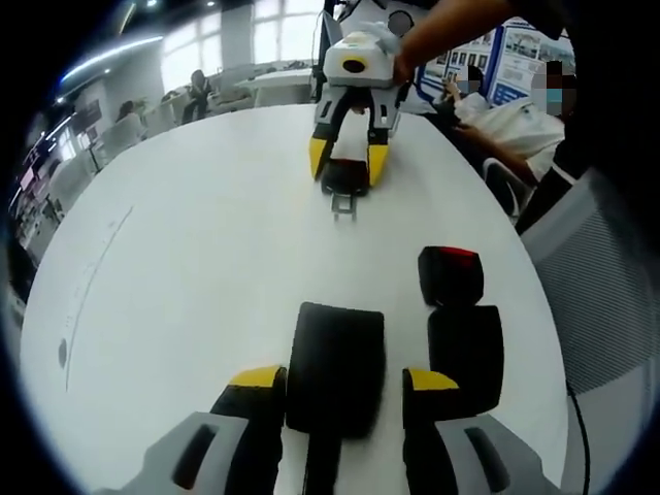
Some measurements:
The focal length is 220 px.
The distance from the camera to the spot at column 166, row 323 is 5.2 inches.
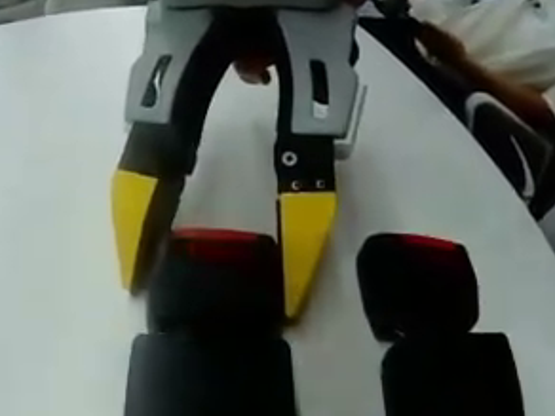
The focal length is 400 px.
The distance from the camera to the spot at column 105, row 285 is 6.3 inches.
